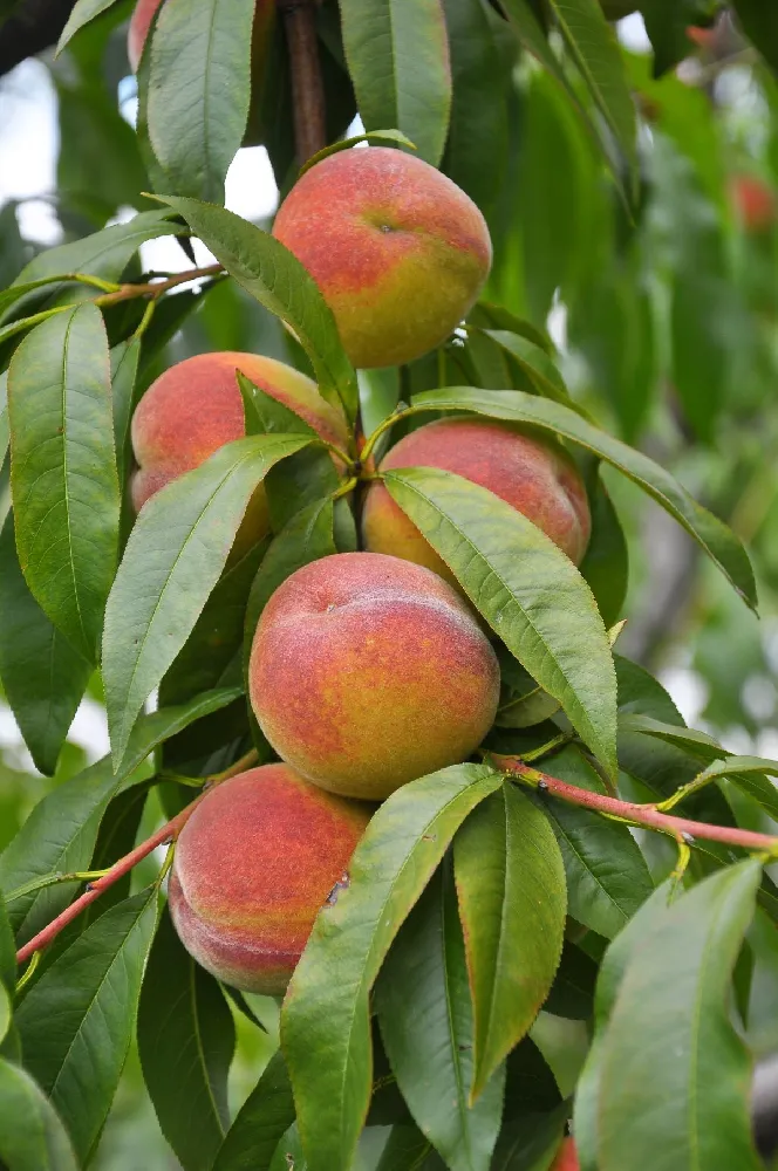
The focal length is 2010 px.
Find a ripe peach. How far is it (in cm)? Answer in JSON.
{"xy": [370, 675], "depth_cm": 54.3}
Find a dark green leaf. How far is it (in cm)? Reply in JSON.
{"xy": [65, 471], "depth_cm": 58.1}
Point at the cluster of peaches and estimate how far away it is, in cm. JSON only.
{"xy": [367, 610], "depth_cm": 54.9}
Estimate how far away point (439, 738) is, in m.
0.546
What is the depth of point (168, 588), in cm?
54.0
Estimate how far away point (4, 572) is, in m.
0.648
